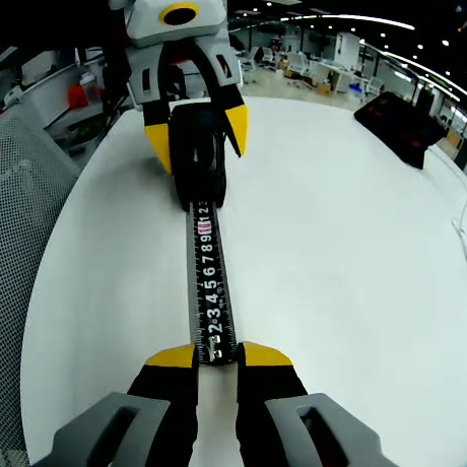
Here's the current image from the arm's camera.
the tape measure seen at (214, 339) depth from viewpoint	12cm
